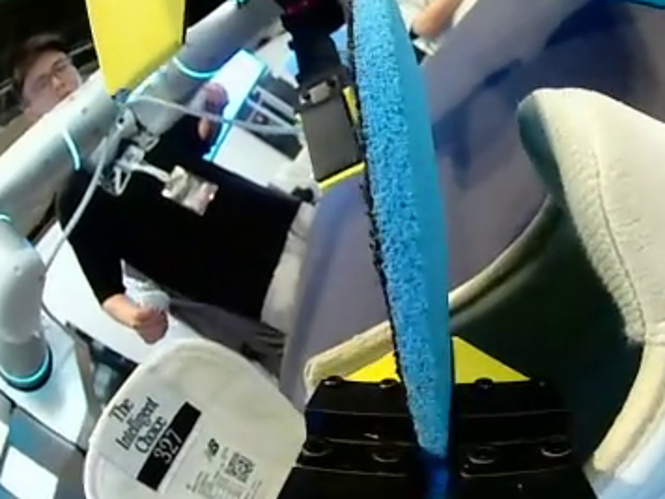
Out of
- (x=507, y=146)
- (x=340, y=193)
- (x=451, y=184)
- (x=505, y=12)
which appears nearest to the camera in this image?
(x=507, y=146)

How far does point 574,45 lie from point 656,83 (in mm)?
125

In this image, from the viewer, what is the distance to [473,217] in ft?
0.966

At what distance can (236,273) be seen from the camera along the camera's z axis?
949 mm

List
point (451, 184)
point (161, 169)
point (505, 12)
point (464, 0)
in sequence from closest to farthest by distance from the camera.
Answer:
point (451, 184) < point (505, 12) < point (161, 169) < point (464, 0)

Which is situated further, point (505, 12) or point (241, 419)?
point (505, 12)

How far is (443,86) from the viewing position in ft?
1.732

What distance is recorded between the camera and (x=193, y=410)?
12.4 cm

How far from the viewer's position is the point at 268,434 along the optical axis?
0.136 metres

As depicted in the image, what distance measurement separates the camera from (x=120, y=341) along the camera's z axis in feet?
8.526

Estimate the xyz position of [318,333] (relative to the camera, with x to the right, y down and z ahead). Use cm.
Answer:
(-2.2, 11.1, 51.8)

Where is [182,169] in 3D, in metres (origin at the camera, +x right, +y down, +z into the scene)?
(-0.383, -0.182, 0.919)

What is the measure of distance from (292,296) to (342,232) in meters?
0.369

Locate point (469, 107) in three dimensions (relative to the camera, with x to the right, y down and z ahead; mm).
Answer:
(150, -160, 401)

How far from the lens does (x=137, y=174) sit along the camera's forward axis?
0.865 metres

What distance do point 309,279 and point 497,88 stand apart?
461mm

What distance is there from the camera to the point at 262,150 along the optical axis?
4785mm

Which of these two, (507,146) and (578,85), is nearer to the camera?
(578,85)

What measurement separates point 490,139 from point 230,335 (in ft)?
10.214

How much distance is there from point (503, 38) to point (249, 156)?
451.8 cm

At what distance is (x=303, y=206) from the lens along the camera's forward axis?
3.437 feet

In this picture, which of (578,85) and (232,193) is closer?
(578,85)

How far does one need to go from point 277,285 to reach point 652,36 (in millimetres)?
891
